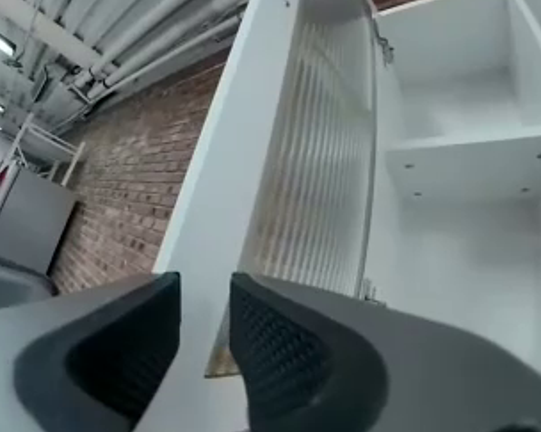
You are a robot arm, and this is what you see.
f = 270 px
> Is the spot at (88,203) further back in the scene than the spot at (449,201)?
yes
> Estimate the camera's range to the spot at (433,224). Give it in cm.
52.0 centimeters
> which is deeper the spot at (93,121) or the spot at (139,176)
the spot at (93,121)
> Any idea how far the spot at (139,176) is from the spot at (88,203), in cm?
67.8 centimeters
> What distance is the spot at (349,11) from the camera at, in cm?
31.9 centimeters
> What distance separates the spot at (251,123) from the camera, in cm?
16.0 centimeters
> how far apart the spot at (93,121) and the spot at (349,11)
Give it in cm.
306.8 centimeters
